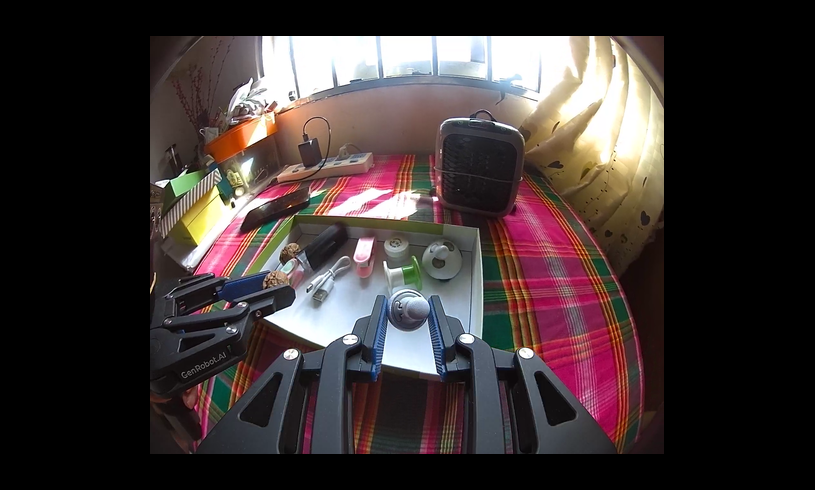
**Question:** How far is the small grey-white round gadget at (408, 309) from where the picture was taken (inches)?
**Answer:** 3.7 in

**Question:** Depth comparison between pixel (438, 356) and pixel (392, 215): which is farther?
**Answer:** pixel (392, 215)

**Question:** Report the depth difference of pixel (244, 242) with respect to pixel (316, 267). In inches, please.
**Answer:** 2.4 in

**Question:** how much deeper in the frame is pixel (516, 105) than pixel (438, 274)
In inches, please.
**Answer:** 5.6 in

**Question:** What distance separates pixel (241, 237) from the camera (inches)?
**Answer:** 10.8 in

